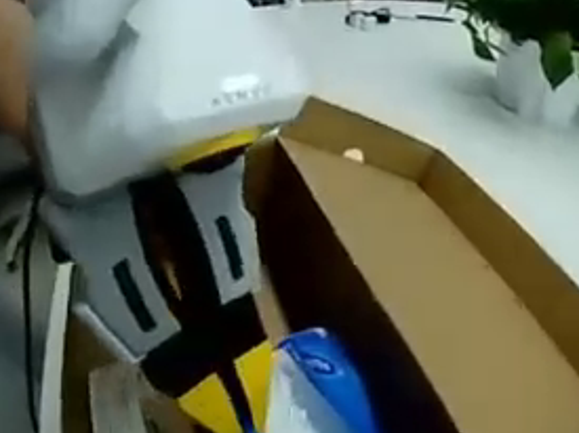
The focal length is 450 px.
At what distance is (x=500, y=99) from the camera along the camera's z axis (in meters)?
0.65

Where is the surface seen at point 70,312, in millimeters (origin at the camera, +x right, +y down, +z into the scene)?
(-120, 45, 216)

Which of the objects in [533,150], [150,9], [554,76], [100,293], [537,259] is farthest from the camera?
[533,150]

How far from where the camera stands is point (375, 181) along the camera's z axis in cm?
35.8

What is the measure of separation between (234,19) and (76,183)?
0.06 m

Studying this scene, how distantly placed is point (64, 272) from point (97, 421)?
0.23 m

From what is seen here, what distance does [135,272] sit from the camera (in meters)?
0.15

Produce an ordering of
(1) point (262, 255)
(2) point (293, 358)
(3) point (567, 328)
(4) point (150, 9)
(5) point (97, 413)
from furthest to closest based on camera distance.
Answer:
(1) point (262, 255) → (3) point (567, 328) → (2) point (293, 358) → (5) point (97, 413) → (4) point (150, 9)

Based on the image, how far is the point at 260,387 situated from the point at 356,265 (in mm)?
78

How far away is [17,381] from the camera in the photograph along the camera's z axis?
0.29 m

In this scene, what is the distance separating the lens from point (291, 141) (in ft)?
1.14

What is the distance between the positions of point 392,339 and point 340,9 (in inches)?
56.07

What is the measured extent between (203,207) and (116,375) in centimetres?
10.3

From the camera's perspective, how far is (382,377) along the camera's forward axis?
19.6 cm

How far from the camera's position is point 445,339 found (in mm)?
193

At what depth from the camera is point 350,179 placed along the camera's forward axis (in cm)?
33.3

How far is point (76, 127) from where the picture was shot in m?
0.10

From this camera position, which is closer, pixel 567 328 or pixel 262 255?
pixel 567 328

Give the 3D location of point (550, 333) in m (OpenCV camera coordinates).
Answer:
(0.176, 0.077, 0.257)

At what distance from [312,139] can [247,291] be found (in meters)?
0.20

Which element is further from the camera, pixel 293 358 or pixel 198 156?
pixel 293 358

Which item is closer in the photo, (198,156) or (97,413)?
(198,156)

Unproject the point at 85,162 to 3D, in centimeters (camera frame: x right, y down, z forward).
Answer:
(-5.4, -1.5, 10.7)
